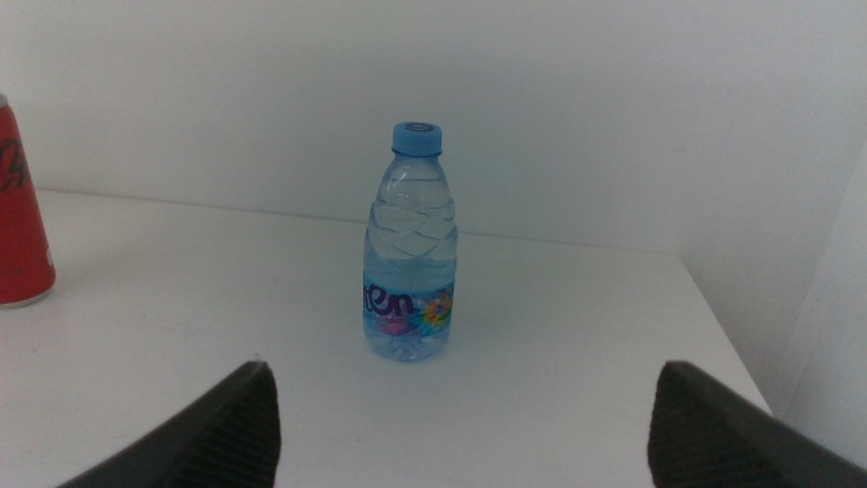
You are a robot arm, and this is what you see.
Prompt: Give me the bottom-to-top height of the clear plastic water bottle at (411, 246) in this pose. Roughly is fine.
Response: 7 in

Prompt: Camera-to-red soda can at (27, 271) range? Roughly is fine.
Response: 18 in

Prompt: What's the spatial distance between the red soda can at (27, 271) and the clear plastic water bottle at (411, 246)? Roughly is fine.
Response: 12 in

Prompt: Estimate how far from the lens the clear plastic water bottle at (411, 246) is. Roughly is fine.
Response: 16 in

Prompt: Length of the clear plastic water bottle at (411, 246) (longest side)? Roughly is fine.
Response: 7 in

